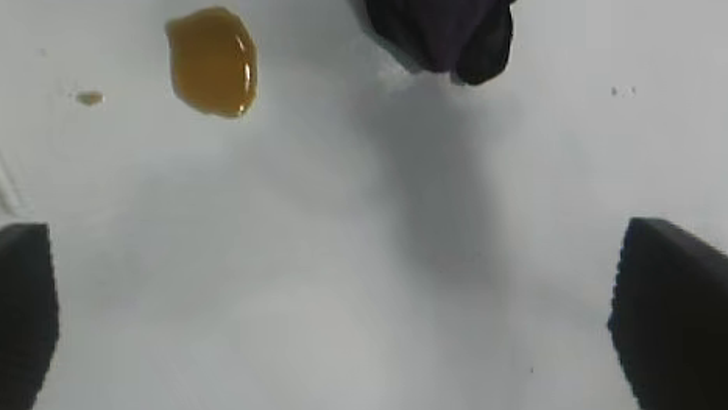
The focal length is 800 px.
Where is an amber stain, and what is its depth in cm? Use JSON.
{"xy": [214, 53], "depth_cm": 35.9}
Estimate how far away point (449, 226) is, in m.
0.442
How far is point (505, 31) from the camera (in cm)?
39.4
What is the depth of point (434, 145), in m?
0.431
